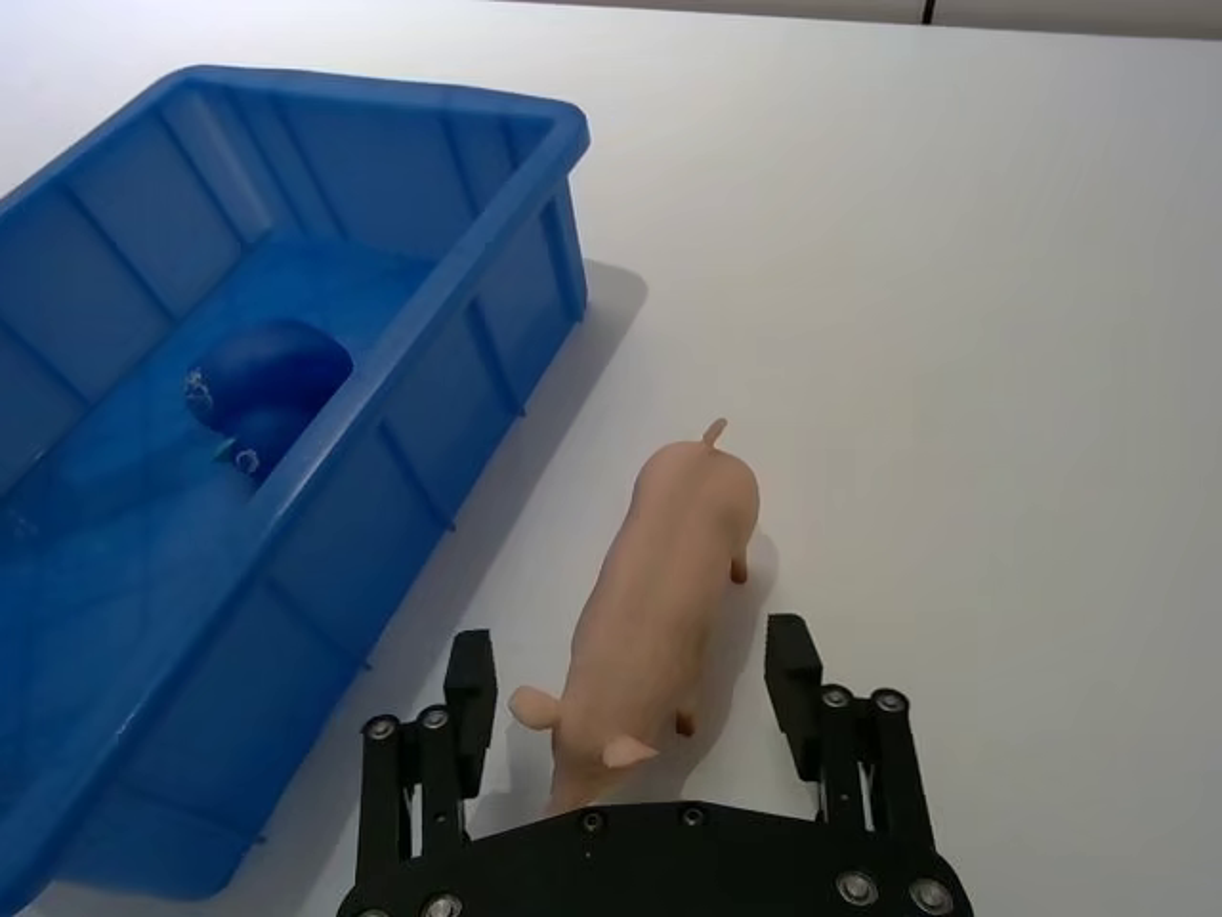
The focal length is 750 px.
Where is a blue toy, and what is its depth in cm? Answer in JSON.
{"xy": [256, 390], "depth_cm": 22.4}
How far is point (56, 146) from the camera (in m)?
0.419
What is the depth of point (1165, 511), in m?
0.205
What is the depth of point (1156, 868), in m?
0.159
